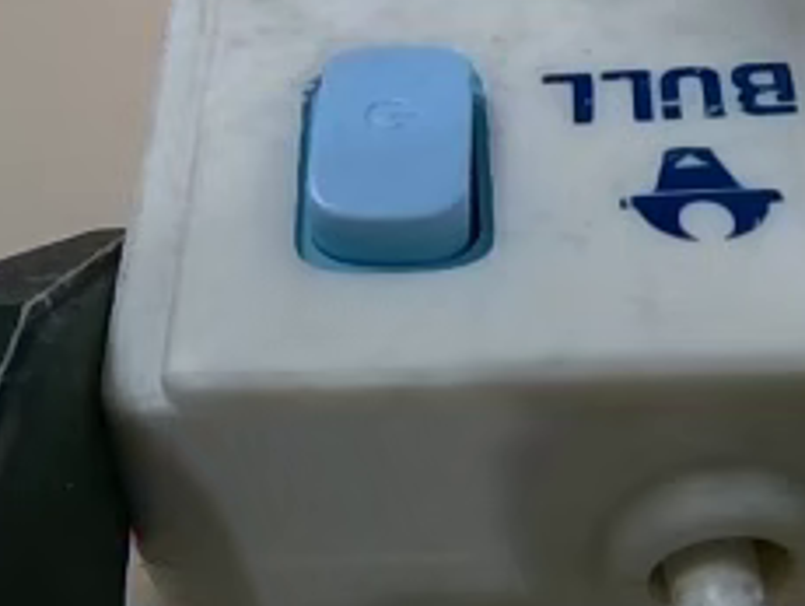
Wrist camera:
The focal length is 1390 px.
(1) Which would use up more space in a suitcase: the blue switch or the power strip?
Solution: the power strip
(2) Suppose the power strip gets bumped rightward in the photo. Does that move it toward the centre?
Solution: no
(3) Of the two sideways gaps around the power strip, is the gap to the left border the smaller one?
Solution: no
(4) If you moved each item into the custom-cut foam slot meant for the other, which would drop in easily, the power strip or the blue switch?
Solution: the blue switch
